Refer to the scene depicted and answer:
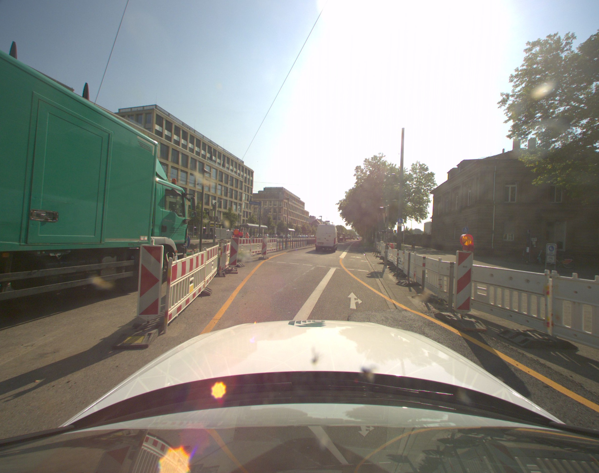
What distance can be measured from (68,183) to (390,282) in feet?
27.8

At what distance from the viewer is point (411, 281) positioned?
24.8ft

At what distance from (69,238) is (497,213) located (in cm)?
3034

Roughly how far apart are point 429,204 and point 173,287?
165 ft

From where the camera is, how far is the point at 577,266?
16284 mm

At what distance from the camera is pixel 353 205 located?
40.6 metres

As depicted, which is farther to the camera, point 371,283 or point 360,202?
point 360,202

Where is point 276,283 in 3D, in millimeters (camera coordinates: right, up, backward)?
(-838, -1463, -6838)

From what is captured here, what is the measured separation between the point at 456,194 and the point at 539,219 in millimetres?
9033

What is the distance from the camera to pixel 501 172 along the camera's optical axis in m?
22.8

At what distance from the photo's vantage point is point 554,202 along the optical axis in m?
21.6

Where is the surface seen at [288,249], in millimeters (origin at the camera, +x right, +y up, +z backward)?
(-1286, -1238, -19484)

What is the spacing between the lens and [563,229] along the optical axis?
21793mm

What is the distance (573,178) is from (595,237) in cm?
1074

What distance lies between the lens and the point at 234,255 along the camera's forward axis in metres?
8.34

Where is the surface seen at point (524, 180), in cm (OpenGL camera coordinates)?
(2197, 531, -2227)

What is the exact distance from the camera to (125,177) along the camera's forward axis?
464 cm

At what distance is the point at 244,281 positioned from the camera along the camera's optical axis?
6850 mm

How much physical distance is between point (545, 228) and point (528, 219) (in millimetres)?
1585

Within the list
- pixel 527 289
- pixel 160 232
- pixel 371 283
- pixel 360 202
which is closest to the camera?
pixel 527 289

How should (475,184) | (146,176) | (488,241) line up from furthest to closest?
(475,184)
(488,241)
(146,176)

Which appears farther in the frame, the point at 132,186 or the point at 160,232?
the point at 160,232

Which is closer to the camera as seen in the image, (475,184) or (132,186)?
(132,186)
